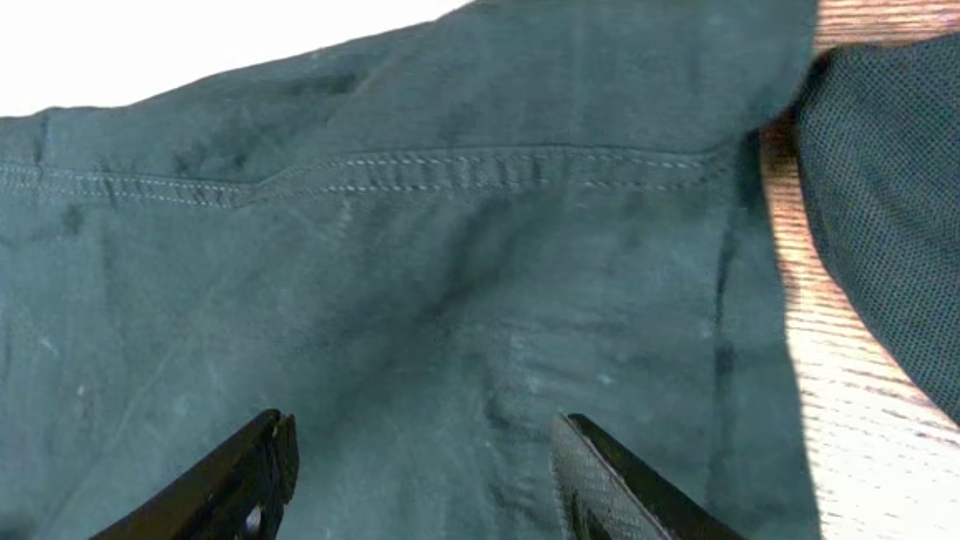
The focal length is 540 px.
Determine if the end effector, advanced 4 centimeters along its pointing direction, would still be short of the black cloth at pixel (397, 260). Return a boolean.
true
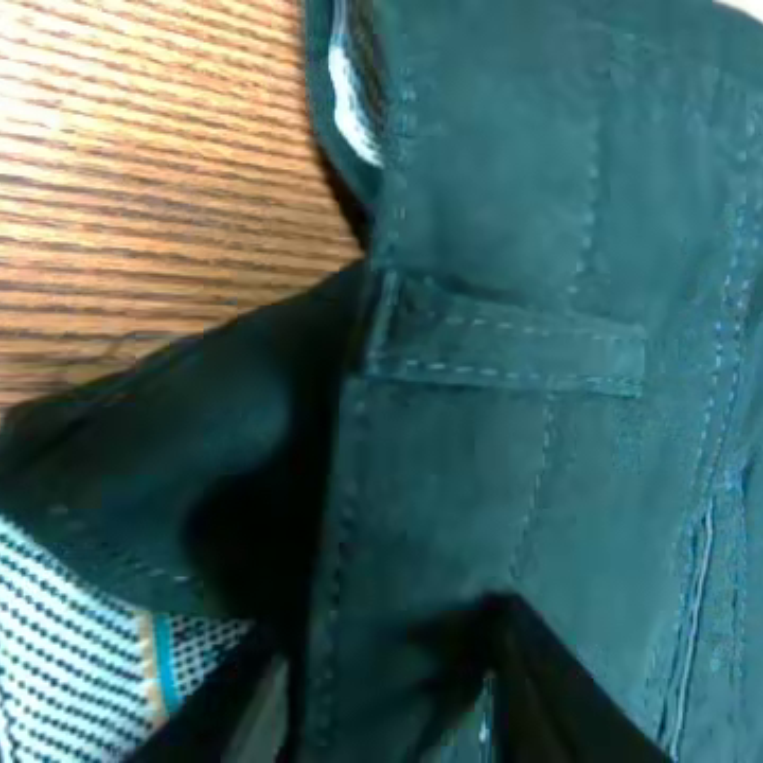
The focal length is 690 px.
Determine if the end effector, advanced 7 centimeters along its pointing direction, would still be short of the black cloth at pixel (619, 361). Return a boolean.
false
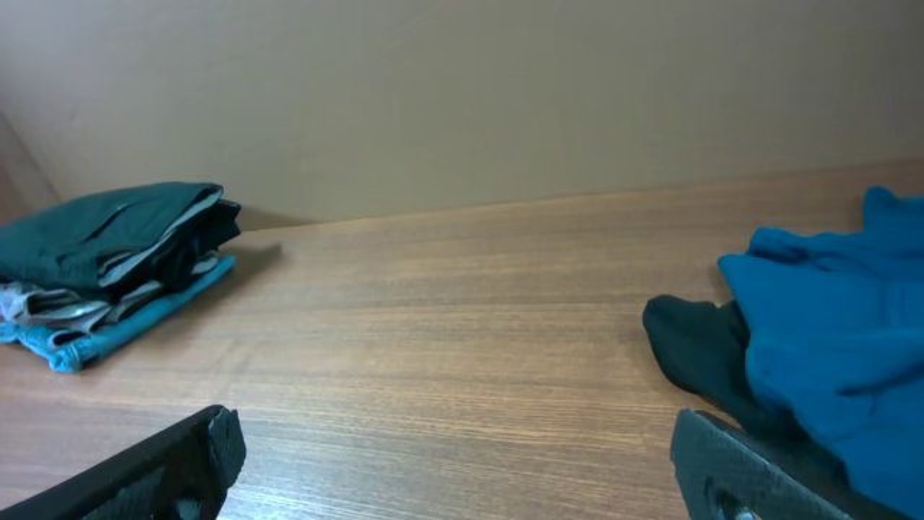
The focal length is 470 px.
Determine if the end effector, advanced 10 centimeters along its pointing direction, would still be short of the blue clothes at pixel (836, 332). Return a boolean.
true
